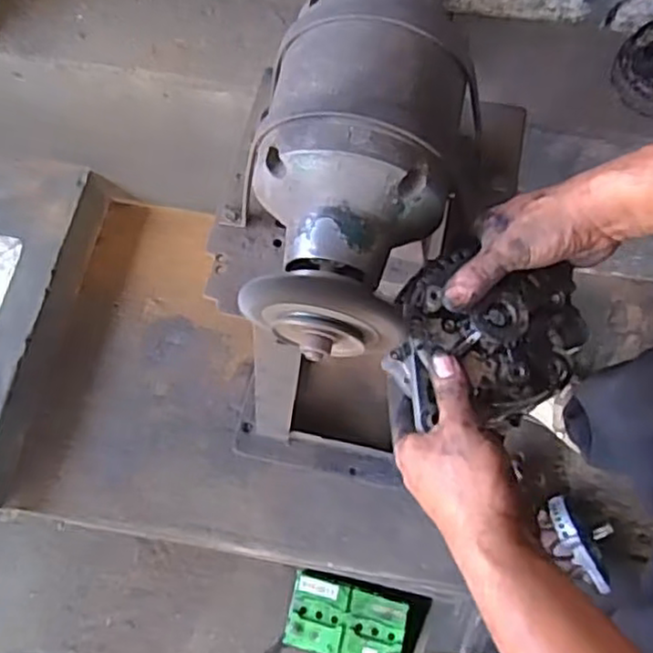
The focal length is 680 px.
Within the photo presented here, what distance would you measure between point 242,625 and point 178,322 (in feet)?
3.354

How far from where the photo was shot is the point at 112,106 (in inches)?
47.16

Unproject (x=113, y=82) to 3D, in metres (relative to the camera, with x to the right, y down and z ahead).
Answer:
(-0.366, -0.421, 1.122)

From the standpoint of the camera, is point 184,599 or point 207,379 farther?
point 184,599

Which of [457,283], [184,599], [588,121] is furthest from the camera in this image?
[184,599]

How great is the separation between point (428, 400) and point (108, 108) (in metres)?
0.966

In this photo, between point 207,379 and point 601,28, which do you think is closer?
point 601,28

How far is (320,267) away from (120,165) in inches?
40.84

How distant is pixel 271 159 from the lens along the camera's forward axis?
0.515 metres

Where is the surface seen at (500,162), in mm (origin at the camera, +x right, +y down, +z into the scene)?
(186, -178, 722)

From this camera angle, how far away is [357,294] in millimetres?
491

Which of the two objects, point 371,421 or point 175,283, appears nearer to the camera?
point 371,421

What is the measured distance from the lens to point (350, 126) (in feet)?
1.588

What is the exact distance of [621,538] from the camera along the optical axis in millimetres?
1346

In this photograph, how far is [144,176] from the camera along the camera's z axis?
1.424 m

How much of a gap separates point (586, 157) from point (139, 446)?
1001mm

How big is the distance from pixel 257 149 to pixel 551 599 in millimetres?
366

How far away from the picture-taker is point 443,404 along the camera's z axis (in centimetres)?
48.7

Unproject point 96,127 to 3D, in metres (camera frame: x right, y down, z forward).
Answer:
(-0.447, -0.388, 1.275)

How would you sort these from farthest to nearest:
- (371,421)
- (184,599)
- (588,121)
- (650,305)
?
1. (184,599)
2. (650,305)
3. (371,421)
4. (588,121)

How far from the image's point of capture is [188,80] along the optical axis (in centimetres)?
108.9

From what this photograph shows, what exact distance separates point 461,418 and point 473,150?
0.350m

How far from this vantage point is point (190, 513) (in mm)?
1353
